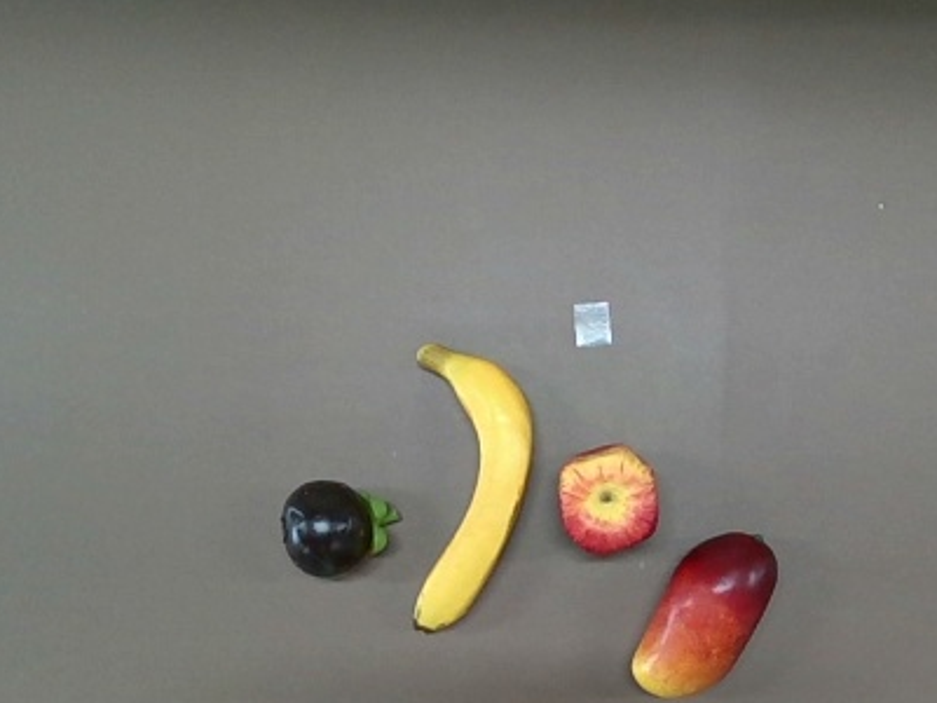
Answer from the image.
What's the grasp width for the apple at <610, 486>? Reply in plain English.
About 6.1 centimetres across.
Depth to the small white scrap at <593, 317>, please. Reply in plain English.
It's about 62.3 centimetres away.
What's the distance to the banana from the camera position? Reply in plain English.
Somewhere near 59.4 centimetres.
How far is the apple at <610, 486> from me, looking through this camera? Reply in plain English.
It's about 56.4 centimetres away.
